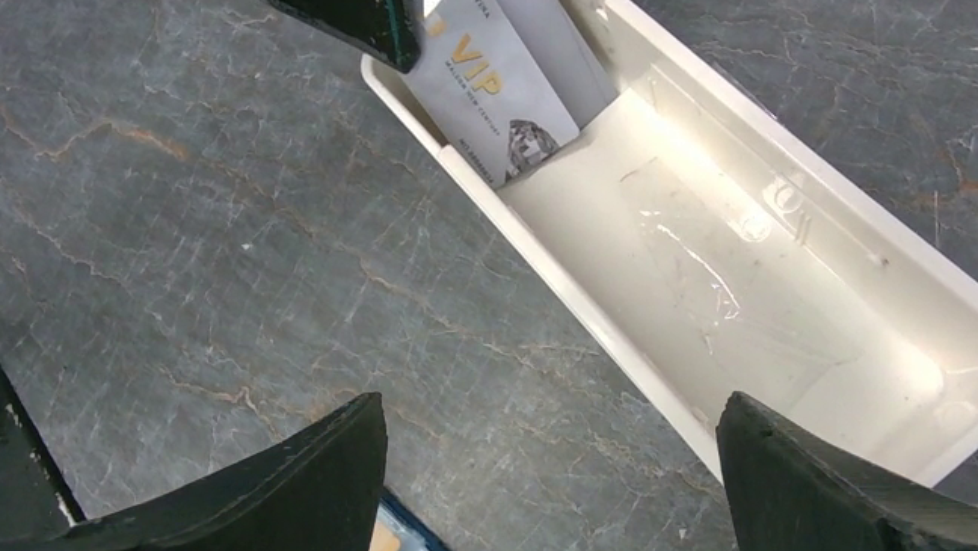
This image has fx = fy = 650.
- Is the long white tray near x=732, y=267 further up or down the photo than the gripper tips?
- Up.
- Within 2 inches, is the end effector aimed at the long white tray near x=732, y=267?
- no
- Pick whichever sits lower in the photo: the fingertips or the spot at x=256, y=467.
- The spot at x=256, y=467.
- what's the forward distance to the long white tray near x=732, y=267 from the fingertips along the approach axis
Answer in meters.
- About 0.113 meters.
